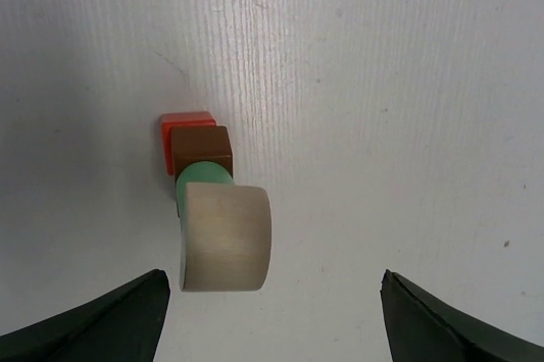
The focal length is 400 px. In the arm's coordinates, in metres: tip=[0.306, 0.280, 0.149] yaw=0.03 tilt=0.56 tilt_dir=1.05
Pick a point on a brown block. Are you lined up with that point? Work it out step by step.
Brown block: at (194, 144)
Going straight down, the gripper lands at: (274, 278)
Gap right in the picture ≈ -0.018 m
Gap up in the picture ≈ 0.035 m
Picture right, in the arm's axes = (cos(yaw), sin(yaw)) = (cos(0.03), sin(0.03)) = (1.000, 0.030)
Picture up, in the arm's axes = (-sin(yaw), cos(yaw)) = (-0.030, 1.000)
Move = gap right × picture right + gap up × picture up = -0.018 × (1.000, 0.030) + 0.035 × (-0.030, 1.000) = (-0.019, 0.034) m
Goal = tip + move = (0.306, 0.280) + (-0.019, 0.034) = (0.287, 0.314) m
Distance to move = √((-0.019)² + 0.034²) = 0.039 m
Lined up (within 0.02 m)? 0.039 ≥ 0.02, so no
